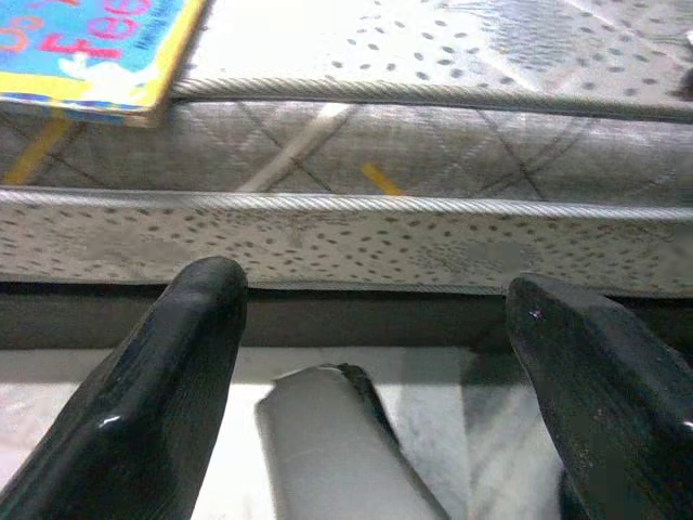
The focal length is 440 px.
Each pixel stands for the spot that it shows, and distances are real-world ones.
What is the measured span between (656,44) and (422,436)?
1.544ft

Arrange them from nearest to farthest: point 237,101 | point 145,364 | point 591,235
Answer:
point 145,364 → point 237,101 → point 591,235

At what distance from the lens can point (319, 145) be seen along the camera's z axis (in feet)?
0.835

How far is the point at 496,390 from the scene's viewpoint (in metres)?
0.595

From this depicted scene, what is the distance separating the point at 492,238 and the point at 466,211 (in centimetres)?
4.7

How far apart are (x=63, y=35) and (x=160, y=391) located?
0.252m

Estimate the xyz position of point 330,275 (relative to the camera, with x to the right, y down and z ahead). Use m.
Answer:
(-0.017, 0.011, 0.374)

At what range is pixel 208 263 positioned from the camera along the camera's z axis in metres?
0.094

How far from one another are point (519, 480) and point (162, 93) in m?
0.574

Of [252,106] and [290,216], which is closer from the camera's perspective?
[252,106]

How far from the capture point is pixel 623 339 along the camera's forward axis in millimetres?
66

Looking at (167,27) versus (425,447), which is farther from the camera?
(425,447)

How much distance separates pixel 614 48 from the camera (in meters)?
0.277

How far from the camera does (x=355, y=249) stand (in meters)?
0.332

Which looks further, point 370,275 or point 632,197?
point 370,275

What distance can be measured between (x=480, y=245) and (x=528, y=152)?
0.285ft

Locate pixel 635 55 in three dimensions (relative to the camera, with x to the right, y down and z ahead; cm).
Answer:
(18.0, -13.1, 27.5)

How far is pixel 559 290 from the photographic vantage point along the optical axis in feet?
0.278

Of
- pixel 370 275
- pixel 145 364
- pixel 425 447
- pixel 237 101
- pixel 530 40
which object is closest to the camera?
pixel 145 364

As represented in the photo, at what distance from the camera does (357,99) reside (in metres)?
0.244

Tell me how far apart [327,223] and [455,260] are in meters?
0.115

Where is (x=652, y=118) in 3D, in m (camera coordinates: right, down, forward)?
(0.179, -0.085, 0.257)

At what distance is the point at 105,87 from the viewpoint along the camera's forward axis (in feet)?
0.700
